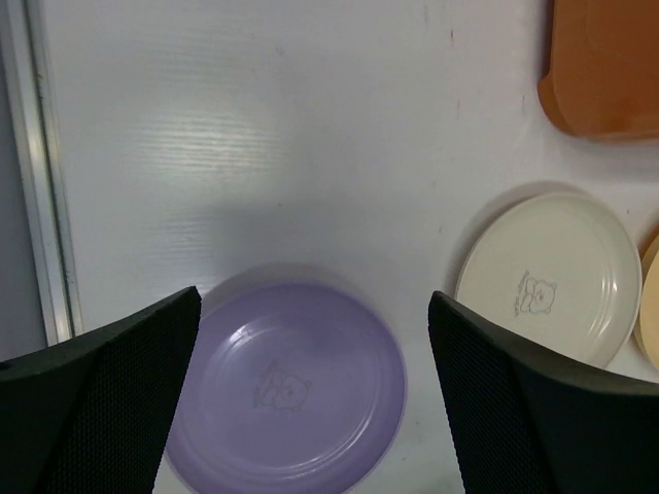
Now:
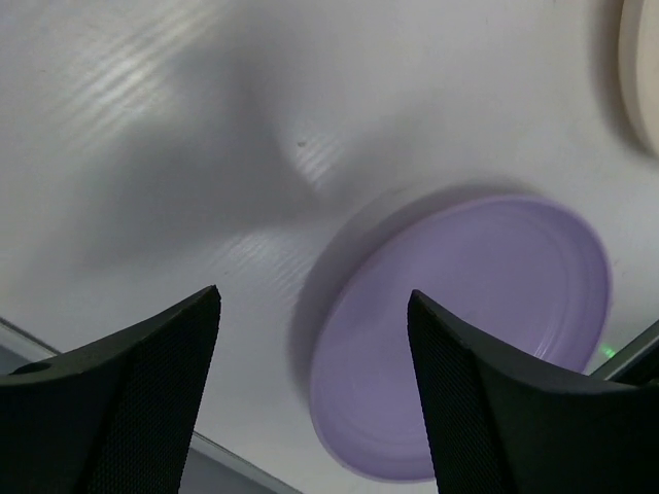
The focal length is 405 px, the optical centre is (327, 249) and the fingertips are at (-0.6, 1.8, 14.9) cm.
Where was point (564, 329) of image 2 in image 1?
[360, 445]
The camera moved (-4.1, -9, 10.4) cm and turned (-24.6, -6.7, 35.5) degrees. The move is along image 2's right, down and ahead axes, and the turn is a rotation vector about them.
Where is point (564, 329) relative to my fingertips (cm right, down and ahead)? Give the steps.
Match in image 1: (360, 445)
Lens distortion: small
With the camera's turn undone = (360, 445) rotated by (24.6, 6.7, -35.5) degrees = (453, 205)
Shift in y = 205 − 329 = -124 px
Pixels from centre = 205 − 249 = -44 px
Depth = (focal length × move down − pixels from centre × move ahead) ÷ shift = (405 × (-9) − (-44) × 10.4) ÷ (-124) = (-3645 − (-457.6)) ÷ (-124) = -3187.4 ÷ (-124) = 25.7 cm
Right of the camera ≈ 15.3 cm
Down from the camera ≈ 5.1 cm
Offset = (right, down, depth) − fingertips = (15.3, 5.1, 25.7) − (-0.6, 1.8, 14.9) = (15.9, 3.3, 10.8) cm
Would the fingertips close on that exact spot? no
